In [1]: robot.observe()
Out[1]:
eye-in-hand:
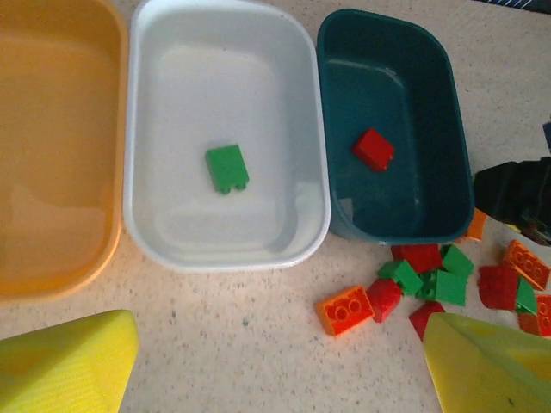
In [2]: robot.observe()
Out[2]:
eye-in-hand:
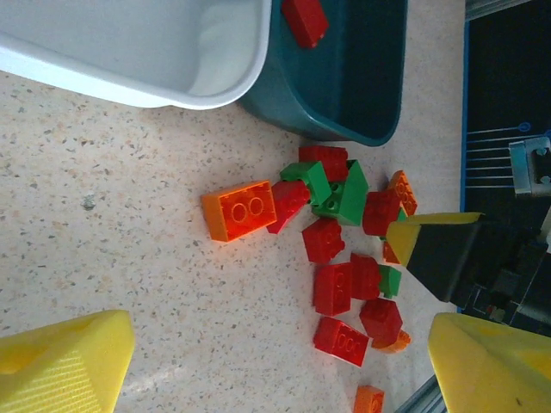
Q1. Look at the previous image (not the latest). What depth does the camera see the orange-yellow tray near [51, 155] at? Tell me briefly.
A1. 285 millimetres, roughly.

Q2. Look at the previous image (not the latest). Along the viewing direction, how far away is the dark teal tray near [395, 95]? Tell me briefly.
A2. Roughly 418 millimetres.

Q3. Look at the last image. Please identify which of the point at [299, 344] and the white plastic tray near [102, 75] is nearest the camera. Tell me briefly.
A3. Should be the white plastic tray near [102, 75].

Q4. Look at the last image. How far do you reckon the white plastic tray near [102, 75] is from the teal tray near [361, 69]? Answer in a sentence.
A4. I get 258 millimetres.

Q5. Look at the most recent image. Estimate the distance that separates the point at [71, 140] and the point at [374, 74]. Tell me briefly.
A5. Best guess: 257 millimetres.

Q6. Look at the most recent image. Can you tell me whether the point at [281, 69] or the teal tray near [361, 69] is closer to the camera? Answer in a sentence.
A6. That's the point at [281, 69].

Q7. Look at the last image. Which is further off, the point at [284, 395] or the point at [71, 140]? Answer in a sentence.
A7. The point at [284, 395] is the farther one.

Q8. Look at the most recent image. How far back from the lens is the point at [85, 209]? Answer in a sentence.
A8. It's 180 millimetres away.

